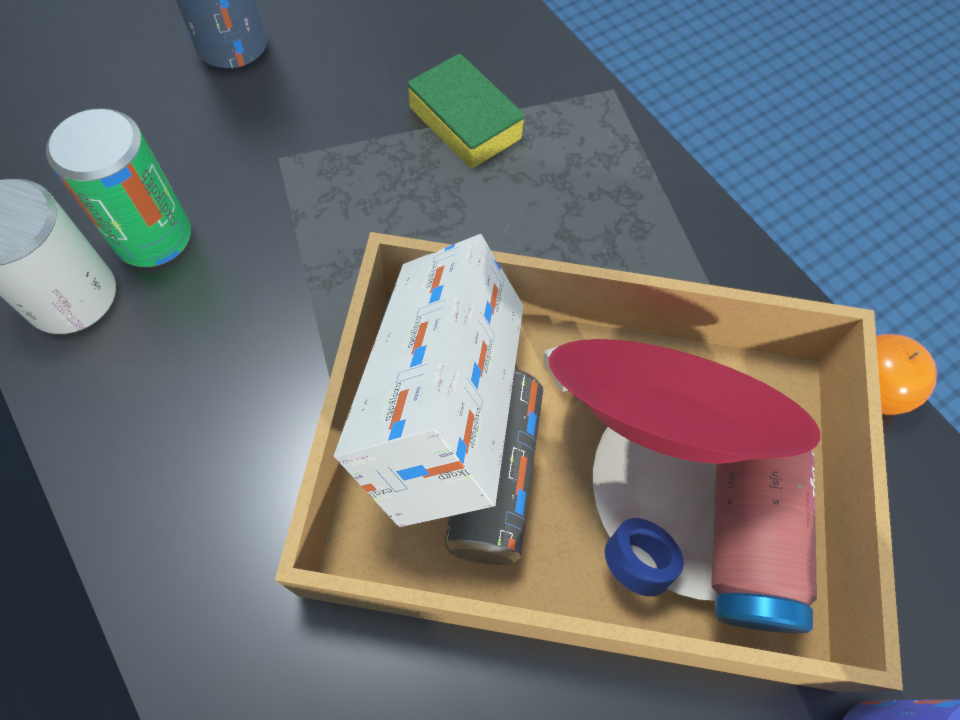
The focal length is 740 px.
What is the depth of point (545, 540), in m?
0.537
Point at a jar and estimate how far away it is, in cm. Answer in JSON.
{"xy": [765, 543], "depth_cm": 45.7}
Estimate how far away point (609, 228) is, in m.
0.660
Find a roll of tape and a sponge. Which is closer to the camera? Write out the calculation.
Roll of tape: pixel (652, 546), depth ≈ 51.3 cm
Sponge: pixel (465, 110), depth ≈ 67.1 cm
Compare the depths: 51.3 < 67.1
Answer: roll of tape
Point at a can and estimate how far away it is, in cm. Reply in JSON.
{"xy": [49, 262], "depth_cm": 52.5}
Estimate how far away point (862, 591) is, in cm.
48.1
